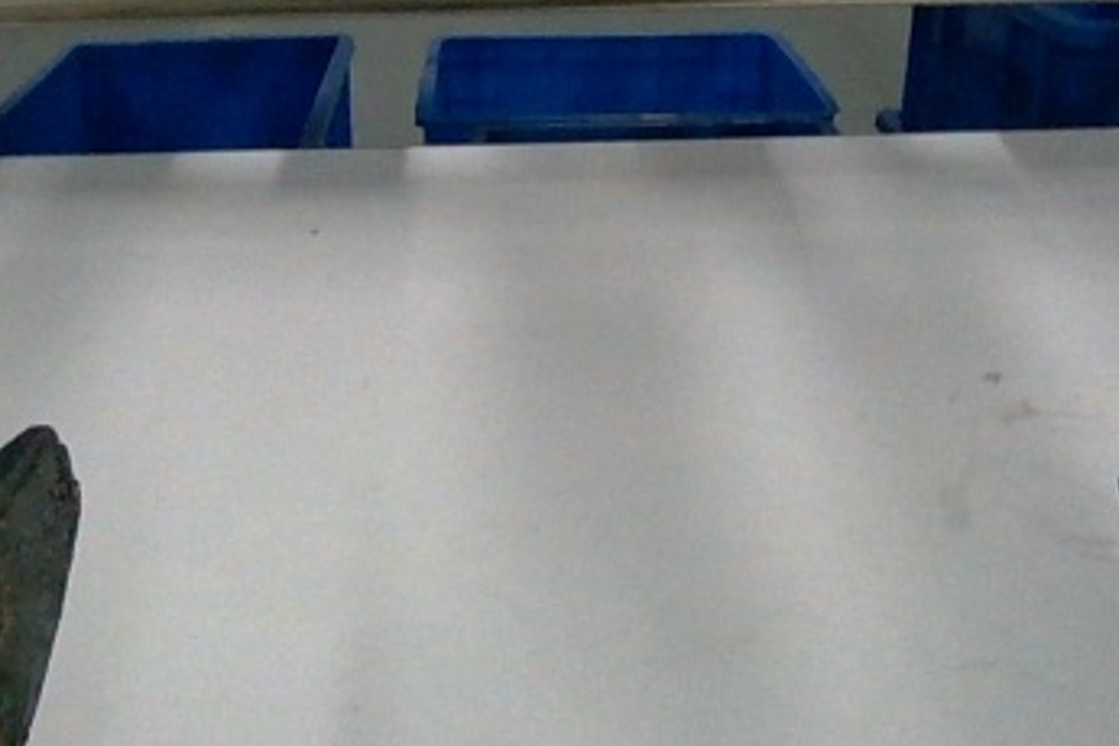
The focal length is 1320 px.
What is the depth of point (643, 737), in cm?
32.8
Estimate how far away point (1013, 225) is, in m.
0.53
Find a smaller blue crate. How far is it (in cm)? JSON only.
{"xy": [235, 92], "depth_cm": 150.9}
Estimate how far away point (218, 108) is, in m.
1.51
